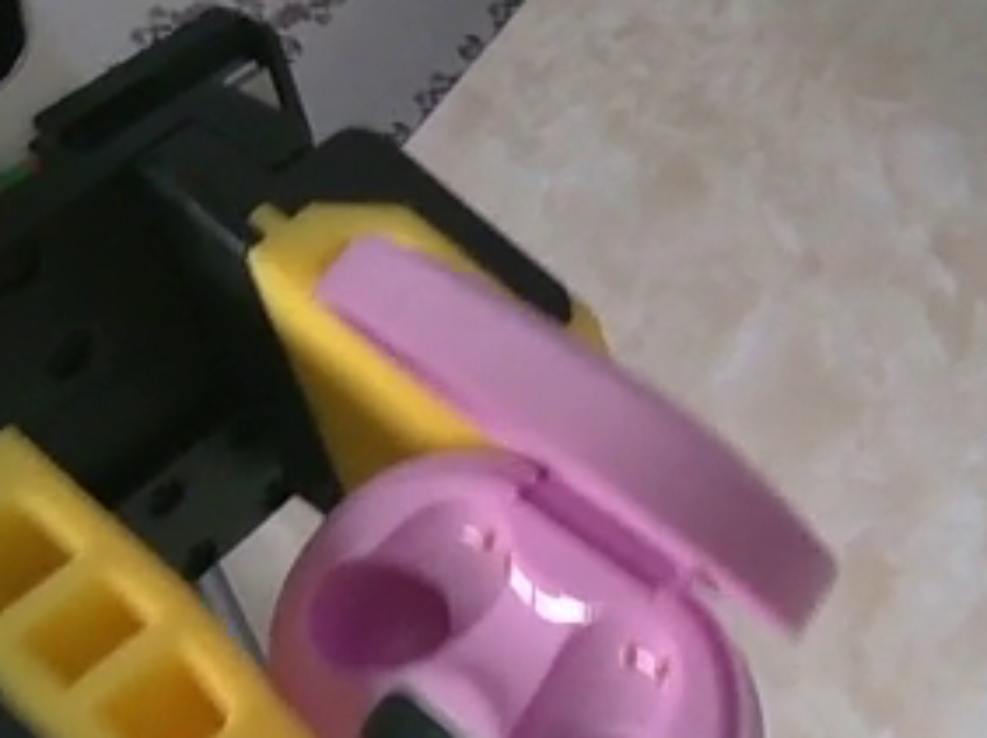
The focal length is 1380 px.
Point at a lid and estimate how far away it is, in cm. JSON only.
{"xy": [547, 396], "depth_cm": 11.4}
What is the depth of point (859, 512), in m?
0.45
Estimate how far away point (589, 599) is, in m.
0.14
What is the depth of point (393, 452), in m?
0.17
